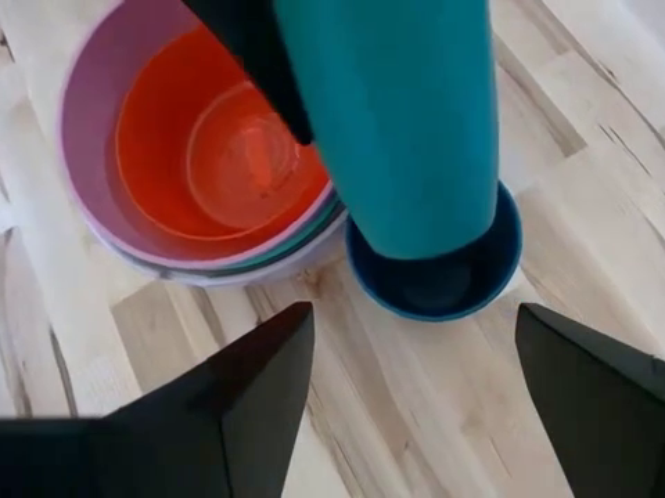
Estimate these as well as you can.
Input: Would the small dark blue cup at 435,277 take up more of the picture if it were relocated to the teal cup at 405,125's position?
Output: yes
Input: Would the small dark blue cup at 435,277 be in the half of this photo touching the neighbouring image if the neighbour went on the left?
Output: no
Input: Suppose the small dark blue cup at 435,277 and the teal cup at 405,125 were aligned directly in front of the lens, one behind the other. Which would hide the other, the small dark blue cup at 435,277 or the teal cup at 405,125?
Output: the teal cup
